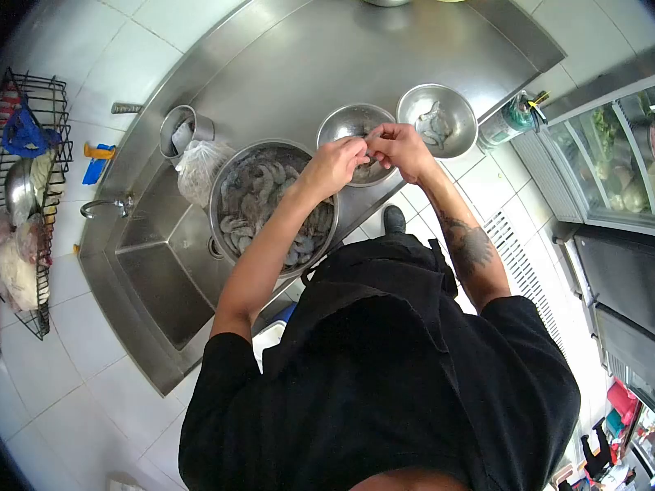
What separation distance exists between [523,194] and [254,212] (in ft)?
5.102

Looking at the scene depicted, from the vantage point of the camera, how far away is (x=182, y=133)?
60.5 cm

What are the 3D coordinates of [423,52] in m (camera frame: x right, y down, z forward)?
(0.278, -0.591, 0.562)

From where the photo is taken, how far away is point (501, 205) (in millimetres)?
1256

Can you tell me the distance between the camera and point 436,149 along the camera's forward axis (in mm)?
562

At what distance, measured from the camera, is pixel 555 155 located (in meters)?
0.849

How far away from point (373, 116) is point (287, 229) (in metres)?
0.371

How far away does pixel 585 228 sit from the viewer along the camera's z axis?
0.942m

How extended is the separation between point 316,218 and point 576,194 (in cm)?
139.0

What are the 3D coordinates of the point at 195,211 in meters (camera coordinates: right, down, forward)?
(-0.635, -0.164, 1.092)

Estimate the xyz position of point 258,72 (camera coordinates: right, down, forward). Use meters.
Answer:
(-0.221, -0.531, 0.626)

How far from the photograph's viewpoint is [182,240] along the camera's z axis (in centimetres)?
110.3

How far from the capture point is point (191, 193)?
1.916 feet

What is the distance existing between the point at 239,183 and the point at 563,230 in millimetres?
1769

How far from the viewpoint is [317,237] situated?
556mm

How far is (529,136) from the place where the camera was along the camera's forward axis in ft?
3.126

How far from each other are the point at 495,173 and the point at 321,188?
53.30 inches

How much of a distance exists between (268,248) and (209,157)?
0.358 metres
